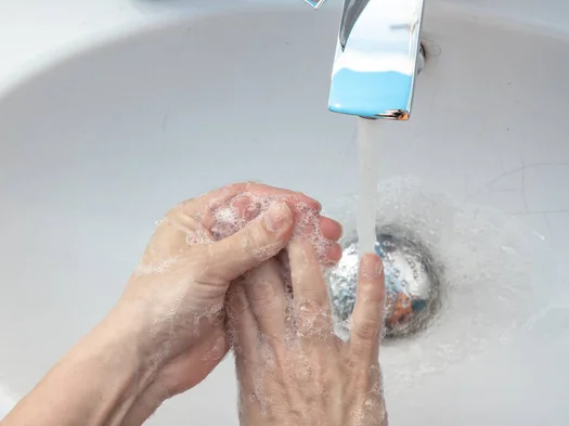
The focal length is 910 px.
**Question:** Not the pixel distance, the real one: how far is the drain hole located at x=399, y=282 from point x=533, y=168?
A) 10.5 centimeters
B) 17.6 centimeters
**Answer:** A) 10.5 centimeters

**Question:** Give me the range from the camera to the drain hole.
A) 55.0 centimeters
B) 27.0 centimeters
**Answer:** A) 55.0 centimeters

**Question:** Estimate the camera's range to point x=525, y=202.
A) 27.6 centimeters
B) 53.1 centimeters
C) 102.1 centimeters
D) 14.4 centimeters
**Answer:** B) 53.1 centimeters

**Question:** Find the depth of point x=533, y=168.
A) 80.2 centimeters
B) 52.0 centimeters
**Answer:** B) 52.0 centimeters

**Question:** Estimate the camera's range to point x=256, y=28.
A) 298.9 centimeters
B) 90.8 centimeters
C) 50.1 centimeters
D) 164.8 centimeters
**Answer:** C) 50.1 centimeters

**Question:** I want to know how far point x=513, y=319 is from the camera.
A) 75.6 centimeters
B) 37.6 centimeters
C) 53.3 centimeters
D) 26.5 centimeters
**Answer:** C) 53.3 centimeters

